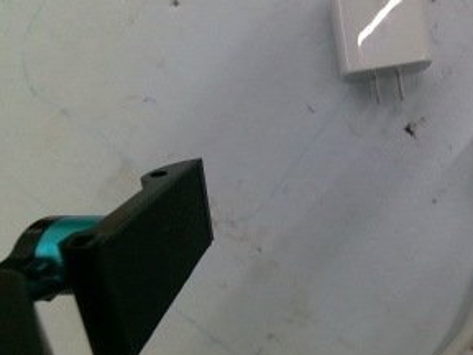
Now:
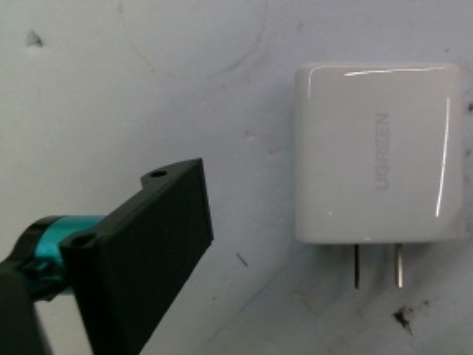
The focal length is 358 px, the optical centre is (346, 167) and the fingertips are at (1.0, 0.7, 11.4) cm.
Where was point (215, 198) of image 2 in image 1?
[288, 77]
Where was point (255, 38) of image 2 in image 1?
out of view
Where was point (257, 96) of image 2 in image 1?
[305, 12]
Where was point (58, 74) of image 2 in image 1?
[190, 19]
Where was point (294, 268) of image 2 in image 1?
[342, 109]
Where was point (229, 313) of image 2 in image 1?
[307, 141]
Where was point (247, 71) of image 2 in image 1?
out of view
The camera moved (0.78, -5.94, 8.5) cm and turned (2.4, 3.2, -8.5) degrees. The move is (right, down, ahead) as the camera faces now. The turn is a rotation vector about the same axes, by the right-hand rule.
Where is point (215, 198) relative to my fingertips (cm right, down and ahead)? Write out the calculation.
Match in image 1: (288, 77)
Lens distortion: small
Corrected for the turn = (288, 77) rotated by (-2.4, -3.2, 8.5) degrees = (281, 83)
Disparity in y = 83 − 198 = -115 px
Pixels from centre = 83 − 167 = -84 px
Depth = (focal length × move down − pixels from centre × move ahead) / disparity = (358 × (-5.94) − (-84) × 8.5) / (-115) = (-2126.52 − (-714)) / (-115) = -1412.52 / (-115) = 12.3 cm
Right of the camera = (x − centre x) × depth / focal length = (215 − 346) × 12.3 / 358 = -4.5 cm
Down from the camera = (y − centre y) × depth / focal length = (198 − 167) × 12.3 / 358 = 1.1 cm
From the fingertips = (right, down, depth) − fingertips = (-4.5, 1.1, 12.3) − (1.0, 0.7, 11.4) = (-5.5, 0.4, 0.9) cm
Between the fingers? no
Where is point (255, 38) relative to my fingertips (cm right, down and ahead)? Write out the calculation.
Match in image 1: out of view, so can't triangulate
Depth ≈ 12.1 cm
Right of the camera = (x − centre x) × depth / focal length = (255 − 346) × 12.1 / 358 = -3.1 cm
Down from the camera = (y − centre y) × depth / focal length = (38 − 167) × 12.1 / 358 = -4.4 cm
From the fingertips = (right, down, depth) − fingertips = (-3.1, -4.4, 12.1) − (1.0, 0.7, 11.4) = (-4.1, -5.1, 0.7) cm
Between the fingers? no
